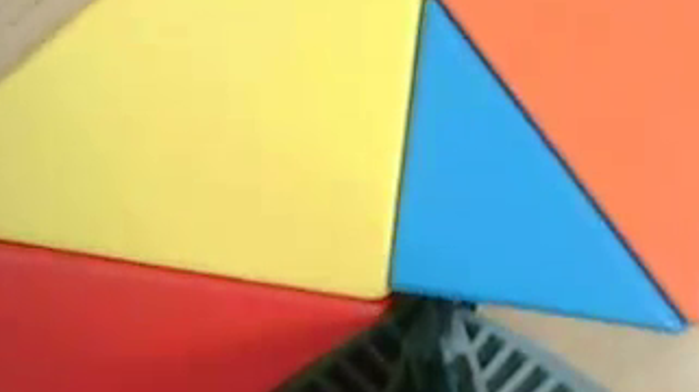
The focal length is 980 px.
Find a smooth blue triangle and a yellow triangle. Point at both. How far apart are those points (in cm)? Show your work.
Smooth blue triangle: pixel (501, 227), depth ≈ 11.5 cm
Yellow triangle: pixel (212, 123), depth ≈ 12.0 cm
Offset in the image plane ≈ 3.7 cm
Depth offset = 12.0 - 11.5 = 0.5 cm
Straight-line distance = sqrt(offset in the image plane^2 + depth offset^2) = sqrt(3.7^2 + 0.5^2) = 3.7 cm
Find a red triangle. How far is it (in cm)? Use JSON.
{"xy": [114, 364], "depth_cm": 12.4}
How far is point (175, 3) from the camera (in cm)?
11.9
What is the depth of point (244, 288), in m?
0.120
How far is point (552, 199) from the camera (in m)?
0.114
